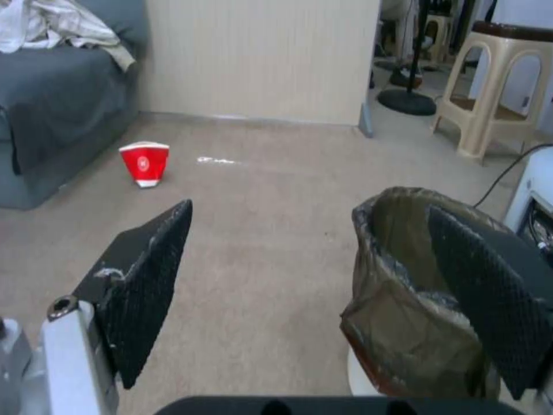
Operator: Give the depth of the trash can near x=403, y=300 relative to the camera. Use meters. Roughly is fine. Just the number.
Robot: 0.34
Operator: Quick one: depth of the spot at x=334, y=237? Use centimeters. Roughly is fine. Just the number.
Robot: 84
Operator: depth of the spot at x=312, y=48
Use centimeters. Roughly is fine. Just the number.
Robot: 138
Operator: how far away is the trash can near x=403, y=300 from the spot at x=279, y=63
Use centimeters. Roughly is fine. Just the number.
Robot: 123
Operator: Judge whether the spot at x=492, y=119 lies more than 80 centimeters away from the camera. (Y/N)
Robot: Y
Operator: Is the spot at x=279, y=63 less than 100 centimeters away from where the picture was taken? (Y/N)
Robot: N
